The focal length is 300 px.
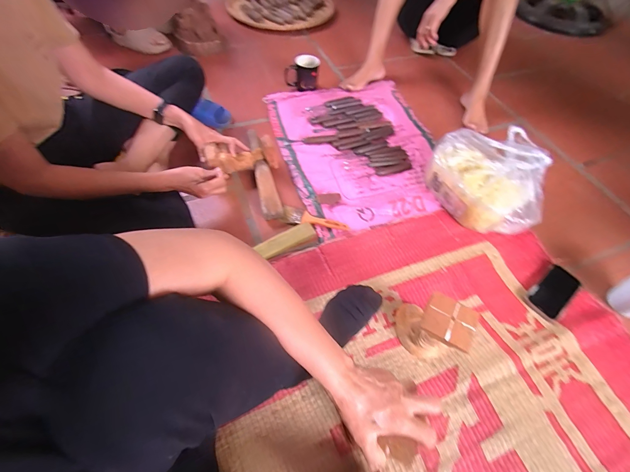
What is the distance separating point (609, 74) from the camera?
1205 millimetres

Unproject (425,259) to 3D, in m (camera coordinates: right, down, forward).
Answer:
(0.263, 0.056, 0.706)

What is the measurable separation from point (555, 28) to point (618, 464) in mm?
1741

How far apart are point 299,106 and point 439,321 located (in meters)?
0.813

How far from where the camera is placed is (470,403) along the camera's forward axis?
0.551 m

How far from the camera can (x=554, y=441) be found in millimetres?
526

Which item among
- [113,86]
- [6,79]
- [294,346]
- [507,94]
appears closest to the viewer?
[294,346]

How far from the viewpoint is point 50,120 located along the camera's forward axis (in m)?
0.576

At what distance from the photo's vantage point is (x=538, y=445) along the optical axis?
0.522 metres

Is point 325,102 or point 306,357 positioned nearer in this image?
point 306,357

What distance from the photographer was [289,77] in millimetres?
1017

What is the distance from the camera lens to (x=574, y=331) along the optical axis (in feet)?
2.071

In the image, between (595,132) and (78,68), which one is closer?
(78,68)

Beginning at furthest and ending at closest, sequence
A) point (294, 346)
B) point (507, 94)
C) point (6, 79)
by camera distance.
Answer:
1. point (507, 94)
2. point (6, 79)
3. point (294, 346)

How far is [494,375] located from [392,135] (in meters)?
0.704

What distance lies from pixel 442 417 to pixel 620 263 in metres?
0.603

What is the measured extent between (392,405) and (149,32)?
1.360 metres

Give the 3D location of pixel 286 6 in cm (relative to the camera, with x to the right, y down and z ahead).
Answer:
(-12.9, -105.9, 136.4)

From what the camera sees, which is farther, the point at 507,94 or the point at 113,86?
the point at 507,94

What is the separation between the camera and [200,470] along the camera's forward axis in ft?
1.482

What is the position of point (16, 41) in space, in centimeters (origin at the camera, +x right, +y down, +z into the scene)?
(-52.1, -34.0, 51.5)

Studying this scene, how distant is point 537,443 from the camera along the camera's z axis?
20.63 inches

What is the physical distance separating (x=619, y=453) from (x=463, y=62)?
1.260 metres
